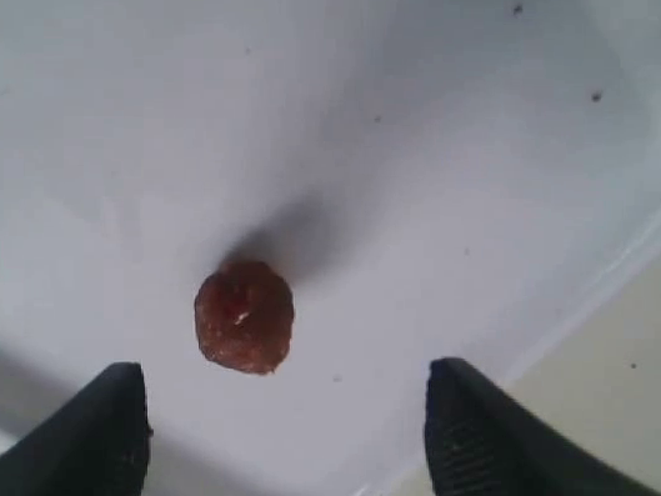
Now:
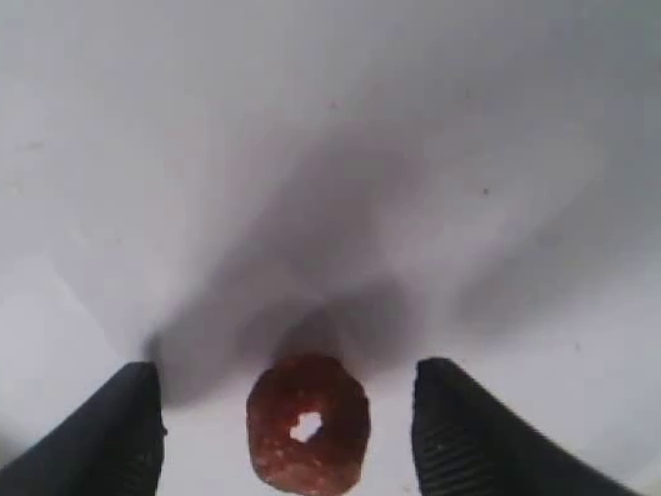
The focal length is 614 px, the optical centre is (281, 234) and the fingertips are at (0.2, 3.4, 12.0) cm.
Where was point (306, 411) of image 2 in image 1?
[241, 301]
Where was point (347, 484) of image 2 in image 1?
[277, 359]
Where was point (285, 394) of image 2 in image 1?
[224, 290]
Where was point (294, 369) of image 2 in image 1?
[231, 271]
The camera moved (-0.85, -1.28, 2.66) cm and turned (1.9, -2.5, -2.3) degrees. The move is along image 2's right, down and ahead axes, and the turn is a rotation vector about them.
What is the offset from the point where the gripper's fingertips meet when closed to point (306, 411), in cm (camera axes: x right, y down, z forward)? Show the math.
Same point in image 1: (241, 301)
Lens distortion: small
Corrected for the turn = (241, 301) rotated by (-1.9, 2.5, 2.3) degrees = (265, 320)
Disparity in y = 320 - 411 = -91 px
Pixels from centre = 320 - 234 = 86 px
Depth = (focal length * move down - pixels from centre * move ahead) / disparity = (614 * (-1.28) - 86 * 2.66) / (-91) = (-785.92 - 228.76) / (-91) = -1014.68 / (-91) = 11.2 cm
Right of the camera = (x - centre x) * depth / focal length = (306 - 281) * 11.2 / 614 = 0.5 cm
Down from the camera = (y - centre y) * depth / focal length = (411 - 234) * 11.2 / 614 = 3.2 cm
Offset = (right, down, depth) - fingertips = (0.5, 3.2, 11.2) - (0.2, 3.4, 12.0) = (0.3, -0.2, -0.8) cm
Between the fingers? yes
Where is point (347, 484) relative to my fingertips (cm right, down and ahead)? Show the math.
Same point in image 1: (277, 359)
Lens distortion: small
Corrected for the turn = (277, 359) rotated by (-1.9, 2.5, 2.3) degrees = (298, 381)
Disparity in y = 381 - 484 = -103 px
Pixels from centre = 381 - 234 = 147 px
Depth = (focal length * move down - pixels from centre * move ahead) / disparity = (614 * (-1.28) - 147 * 2.66) / (-103) = (-785.92 - 391.02) / (-103) = -1176.94 / (-103) = 11.4 cm
Right of the camera = (x - centre x) * depth / focal length = (347 - 281) * 11.4 / 614 = 1.2 cm
Down from the camera = (y - centre y) * depth / focal length = (484 - 234) * 11.4 / 614 = 4.6 cm
Offset = (right, down, depth) - fingertips = (1.2, 4.6, 11.4) - (0.2, 3.4, 12.0) = (1.0, 1.2, -0.6) cm
Between the fingers? yes
